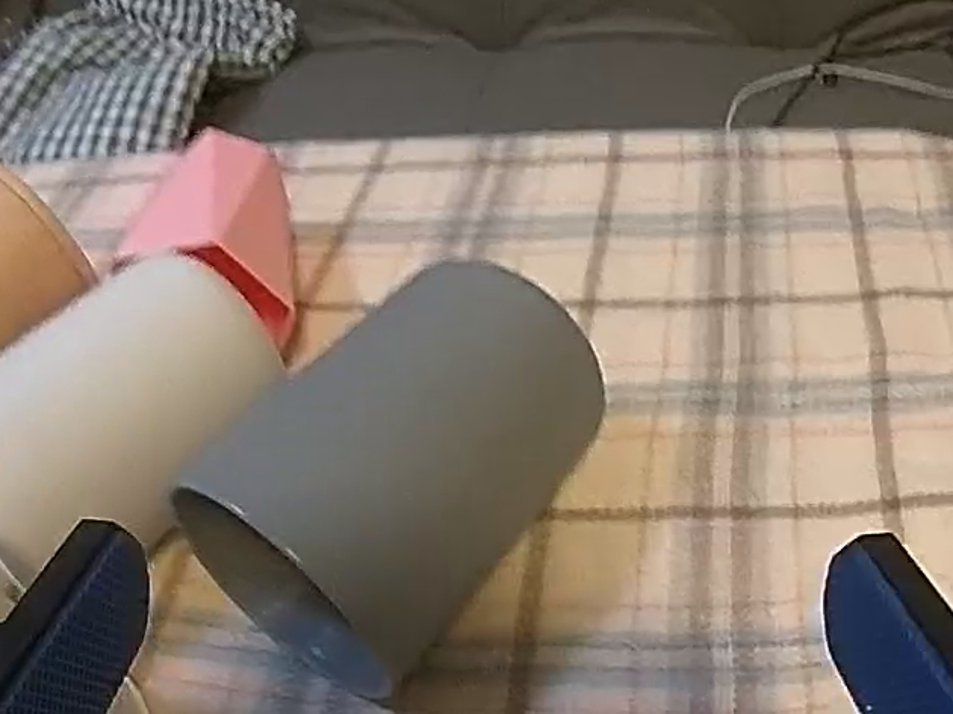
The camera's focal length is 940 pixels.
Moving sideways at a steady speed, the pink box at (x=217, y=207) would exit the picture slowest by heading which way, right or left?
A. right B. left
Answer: A. right
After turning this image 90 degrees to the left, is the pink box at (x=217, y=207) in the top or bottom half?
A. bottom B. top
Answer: A. bottom
